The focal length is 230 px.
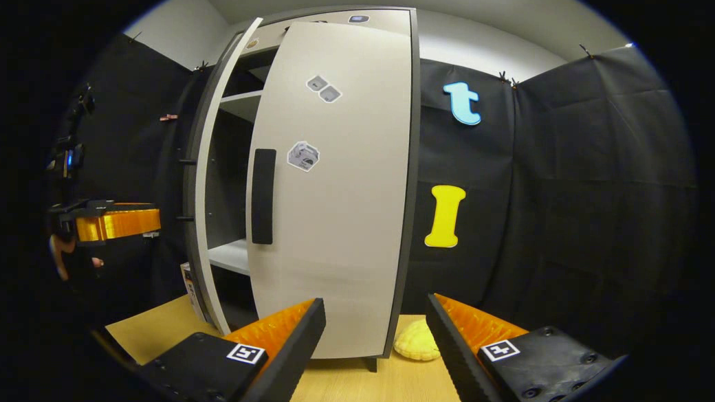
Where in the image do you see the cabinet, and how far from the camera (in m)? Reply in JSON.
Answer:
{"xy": [411, 155], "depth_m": 0.349}

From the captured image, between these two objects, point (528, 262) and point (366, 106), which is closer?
point (366, 106)

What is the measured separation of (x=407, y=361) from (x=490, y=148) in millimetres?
1041

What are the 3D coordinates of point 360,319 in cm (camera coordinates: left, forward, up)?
(-0.3, 36.3, -25.5)

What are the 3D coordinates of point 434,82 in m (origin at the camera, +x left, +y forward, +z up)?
(-0.368, 0.889, 0.669)

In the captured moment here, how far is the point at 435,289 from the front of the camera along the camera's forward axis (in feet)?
3.194

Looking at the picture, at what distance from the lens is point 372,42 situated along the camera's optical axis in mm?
319

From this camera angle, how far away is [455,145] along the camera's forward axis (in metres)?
0.899

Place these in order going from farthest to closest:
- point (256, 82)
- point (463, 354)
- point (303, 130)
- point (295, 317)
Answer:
point (256, 82) > point (303, 130) > point (295, 317) > point (463, 354)

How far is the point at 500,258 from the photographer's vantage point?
905 mm

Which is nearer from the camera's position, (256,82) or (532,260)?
(256,82)

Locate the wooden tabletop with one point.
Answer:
[356,396]

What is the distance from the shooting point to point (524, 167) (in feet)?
2.652

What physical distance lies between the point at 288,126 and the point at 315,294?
319mm

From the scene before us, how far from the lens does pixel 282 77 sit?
1.003ft

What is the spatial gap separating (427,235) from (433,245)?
0.212 feet

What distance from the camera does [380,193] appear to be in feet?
1.133

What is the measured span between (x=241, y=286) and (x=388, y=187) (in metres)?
0.640

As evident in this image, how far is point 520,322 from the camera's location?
2.210ft
